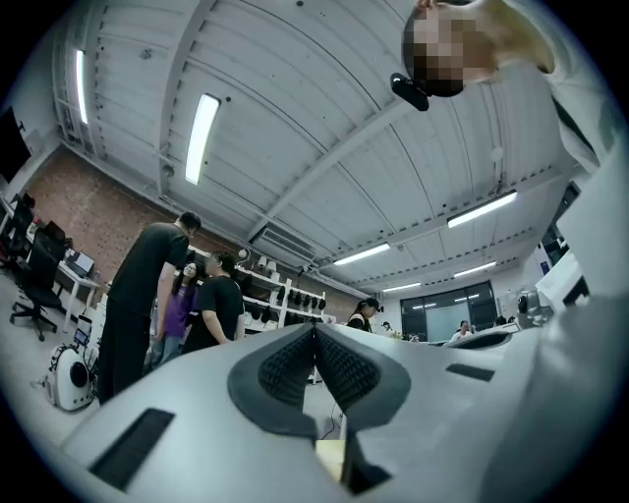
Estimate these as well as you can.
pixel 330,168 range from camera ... 1.77 m
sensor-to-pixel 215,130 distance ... 1.34 m
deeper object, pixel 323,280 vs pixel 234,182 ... Pixel 323,280
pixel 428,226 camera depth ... 2.21 m
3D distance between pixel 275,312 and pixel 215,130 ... 2.95 m
